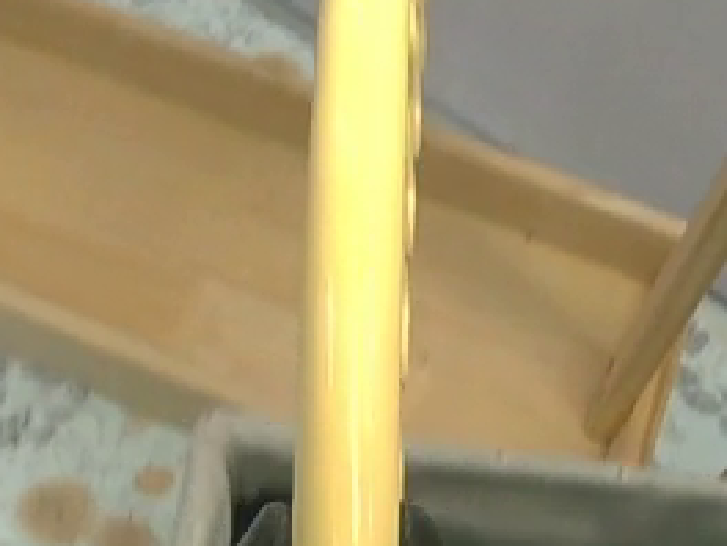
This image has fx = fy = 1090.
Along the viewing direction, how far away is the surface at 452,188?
~0.703 m.
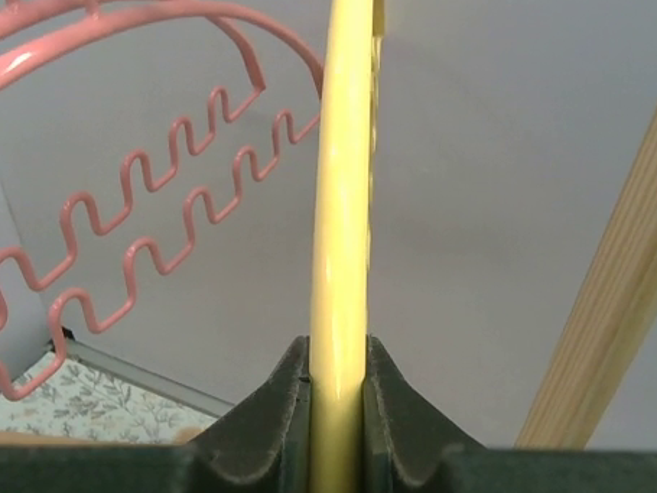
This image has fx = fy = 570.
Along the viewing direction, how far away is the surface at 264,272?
~0.582 m.
